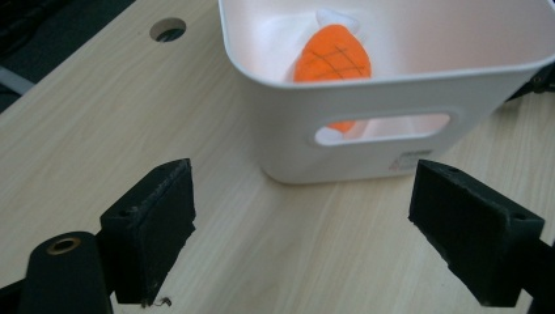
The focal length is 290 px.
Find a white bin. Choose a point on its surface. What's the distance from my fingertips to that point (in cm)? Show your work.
Where the fingertips would meet: pixel (301, 176), depth ≈ 11.4 cm
White bin: pixel (457, 51), depth ≈ 23.9 cm
Forward = object depth - fingertip depth = 23.9 - 11.4 = 12.5 cm
Right of the fingertips ≈ 14.3 cm
Down from the fingertips ≈ -9.7 cm
Total distance = sqrt(forward^2 + right^2 + down^2) = sqrt(12.5^2 + 14.3^2 + (-9.7)^2) = 21.3 cm
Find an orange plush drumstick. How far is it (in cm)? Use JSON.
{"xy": [334, 59], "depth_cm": 26.4}
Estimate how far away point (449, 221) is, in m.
0.081
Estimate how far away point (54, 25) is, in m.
1.448
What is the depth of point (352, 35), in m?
0.289
